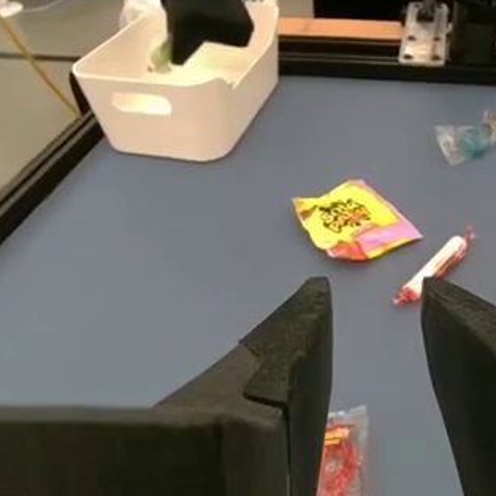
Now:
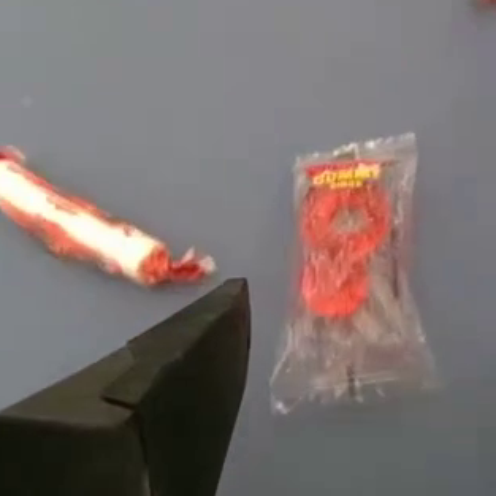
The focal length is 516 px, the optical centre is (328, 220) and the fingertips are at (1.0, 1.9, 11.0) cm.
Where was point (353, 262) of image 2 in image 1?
[338, 492]
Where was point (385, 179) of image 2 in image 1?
[351, 437]
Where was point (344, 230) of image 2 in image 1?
[332, 473]
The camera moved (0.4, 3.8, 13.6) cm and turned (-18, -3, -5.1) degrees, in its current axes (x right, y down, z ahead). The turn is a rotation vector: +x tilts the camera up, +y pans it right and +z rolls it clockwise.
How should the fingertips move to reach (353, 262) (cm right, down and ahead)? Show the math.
Match in image 1: (338, 492)
Lens distortion: too large to triangulate
Estimated depth ≈ 13.8 cm
Right of the camera = (x - centre x) · depth / focal length = (353 - 328) · 13.8 / 516 = 0.7 cm
Down from the camera = (y - centre y) · depth / focal length = (262 - 220) · 13.8 / 516 = 1.1 cm
From the fingertips = (right, down, depth) - fingertips = (0.7, 1.1, 13.8) - (1.0, 1.9, 11.0) = (-0.3, -0.8, 2.8) cm
Between the fingers? no
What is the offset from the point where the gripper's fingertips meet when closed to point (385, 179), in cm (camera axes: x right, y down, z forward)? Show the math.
Match in image 1: (351, 437)
Lens distortion: small
With the camera's turn undone = (351, 437) rotated by (18, 3, 5.1) degrees = (364, 266)
Parallax in y = 266 - 179 = 87 px
Pixels from centre = 266 - 220 = 46 px
Depth = (focal length · move down - pixels from centre · move ahead) / parallax = (516 · 3.8 - 46 · 13.6) / 87 = (1960.8 - 625.6) / 87 = 1335.2 / 87 = 15.3 cm
Right of the camera = (x - centre x) · depth / focal length = (385 - 328) · 15.3 / 516 = 1.7 cm
Down from the camera = (y - centre y) · depth / focal length = (179 - 220) · 15.3 / 516 = -1.2 cm
From the fingertips = (right, down, depth) - fingertips = (1.7, -1.2, 15.3) - (1.0, 1.9, 11.0) = (0.7, -3.1, 4.3) cm
Between the fingers? no
